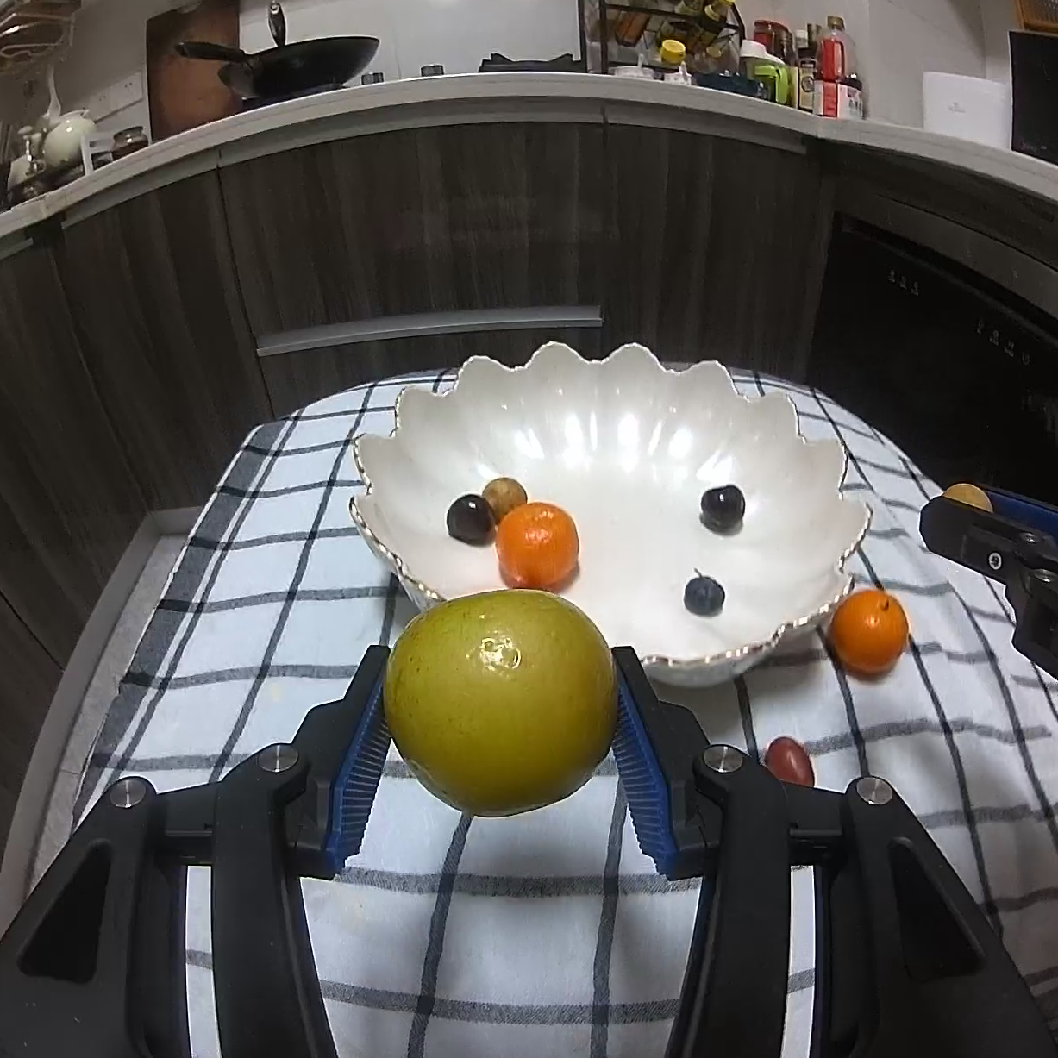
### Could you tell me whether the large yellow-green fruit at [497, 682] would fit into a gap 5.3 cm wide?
yes

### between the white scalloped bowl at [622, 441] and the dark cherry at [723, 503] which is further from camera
the white scalloped bowl

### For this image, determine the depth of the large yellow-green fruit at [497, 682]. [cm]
about 8.6 cm

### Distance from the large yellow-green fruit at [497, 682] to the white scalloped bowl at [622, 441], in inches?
about 12.5 in

